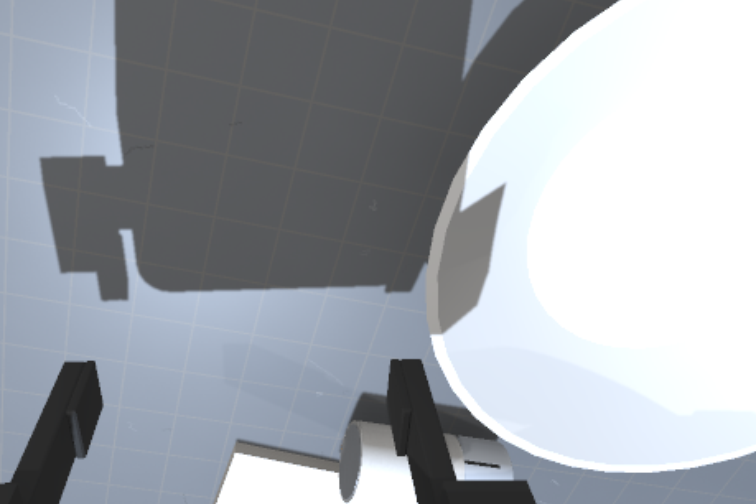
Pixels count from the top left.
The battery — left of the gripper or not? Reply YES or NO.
NO

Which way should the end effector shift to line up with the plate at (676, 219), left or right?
right

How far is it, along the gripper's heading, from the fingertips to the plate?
3.3 centimeters

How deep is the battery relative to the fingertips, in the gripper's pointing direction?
1.0 centimeters

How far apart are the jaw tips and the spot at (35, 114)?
8.6 centimeters

